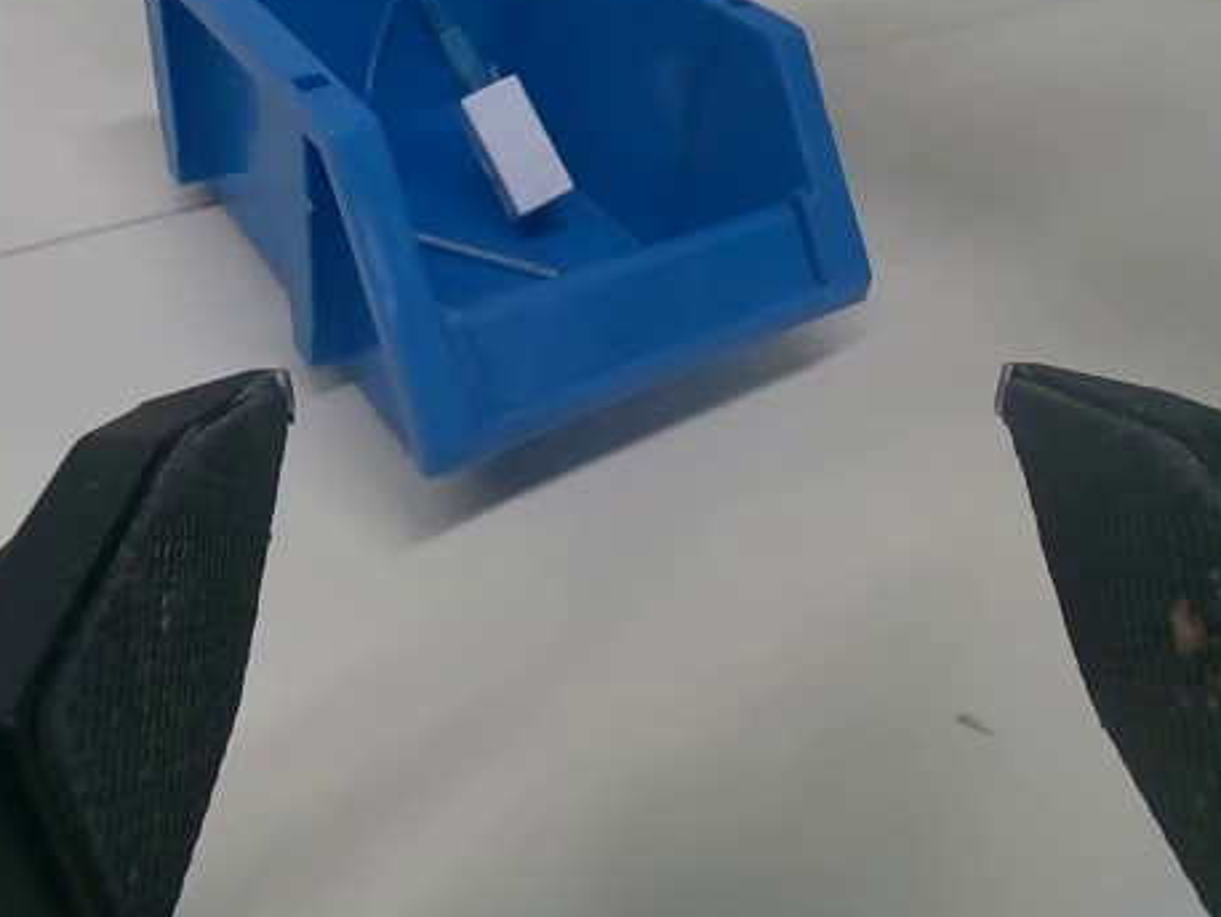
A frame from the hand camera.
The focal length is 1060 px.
The real-world width of the small boxy white coupler is close to two centimetres.
The true length of the small boxy white coupler, not its pixel size, is three centimetres.
The camera sees the small boxy white coupler at a depth of twenty-eight centimetres.
